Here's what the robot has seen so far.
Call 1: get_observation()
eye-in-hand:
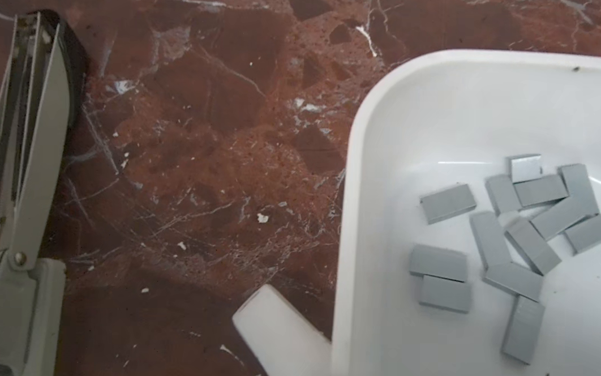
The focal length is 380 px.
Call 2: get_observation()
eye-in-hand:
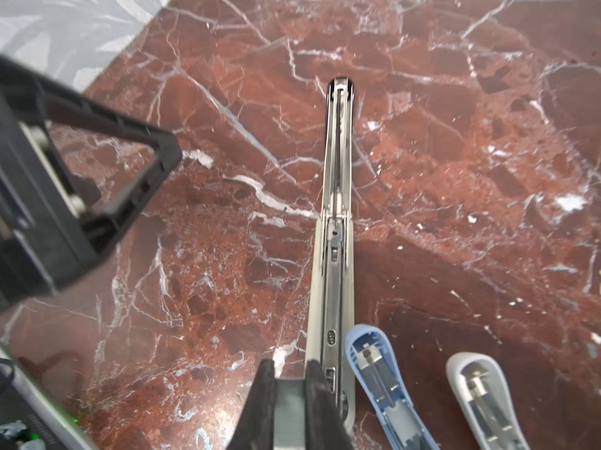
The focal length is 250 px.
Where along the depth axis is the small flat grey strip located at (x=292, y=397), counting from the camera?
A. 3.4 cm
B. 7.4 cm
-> B
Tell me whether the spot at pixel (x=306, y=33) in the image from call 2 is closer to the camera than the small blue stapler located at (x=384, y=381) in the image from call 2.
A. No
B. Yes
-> A
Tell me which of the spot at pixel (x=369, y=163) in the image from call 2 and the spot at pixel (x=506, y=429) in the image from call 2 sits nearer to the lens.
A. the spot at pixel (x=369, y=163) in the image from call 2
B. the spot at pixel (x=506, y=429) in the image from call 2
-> B
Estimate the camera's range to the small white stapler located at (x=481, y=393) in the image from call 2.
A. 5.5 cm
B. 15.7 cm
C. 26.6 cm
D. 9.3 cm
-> B
